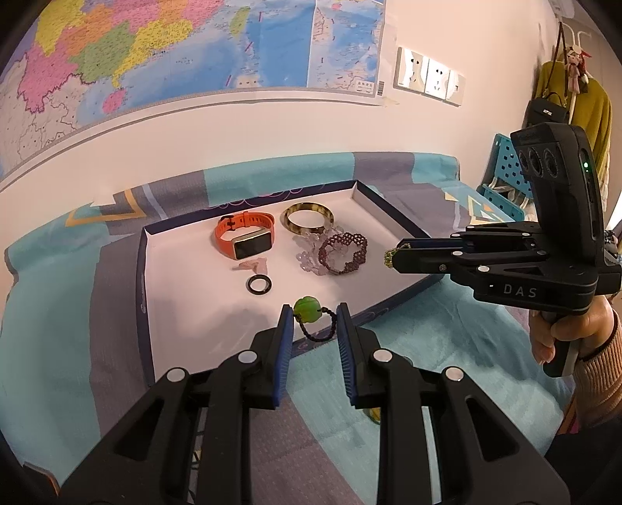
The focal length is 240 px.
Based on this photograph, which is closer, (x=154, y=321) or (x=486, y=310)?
(x=154, y=321)

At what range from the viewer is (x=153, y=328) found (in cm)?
16.0

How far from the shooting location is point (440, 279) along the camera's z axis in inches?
9.49

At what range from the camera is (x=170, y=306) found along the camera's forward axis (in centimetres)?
18.5

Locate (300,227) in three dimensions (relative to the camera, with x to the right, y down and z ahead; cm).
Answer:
(-1.5, -2.6, 27.3)

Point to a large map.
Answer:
(194,58)

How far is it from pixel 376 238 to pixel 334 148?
19.4 centimetres

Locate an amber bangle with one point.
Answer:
(308, 218)

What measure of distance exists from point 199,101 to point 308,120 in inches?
6.66

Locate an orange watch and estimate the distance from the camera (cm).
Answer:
[245,239], 22.7 cm

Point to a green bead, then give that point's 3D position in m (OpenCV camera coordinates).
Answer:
(306, 309), at (-0.004, 0.031, 0.122)

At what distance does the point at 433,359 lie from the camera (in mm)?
173

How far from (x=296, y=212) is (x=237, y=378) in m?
0.262

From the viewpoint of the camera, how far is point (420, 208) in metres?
0.357

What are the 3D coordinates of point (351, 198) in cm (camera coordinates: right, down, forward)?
(5.8, -7.9, 35.2)

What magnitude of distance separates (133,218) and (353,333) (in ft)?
1.106

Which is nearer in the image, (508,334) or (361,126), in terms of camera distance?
(508,334)

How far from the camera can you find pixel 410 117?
41.4 centimetres

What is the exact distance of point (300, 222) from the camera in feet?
0.971

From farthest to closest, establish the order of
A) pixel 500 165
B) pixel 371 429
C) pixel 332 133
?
pixel 500 165, pixel 332 133, pixel 371 429

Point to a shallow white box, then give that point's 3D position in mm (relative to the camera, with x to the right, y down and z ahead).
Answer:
(142,272), at (-161, 20, 182)

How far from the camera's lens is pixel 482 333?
19.0 centimetres

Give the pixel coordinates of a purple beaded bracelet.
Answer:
(344,252)
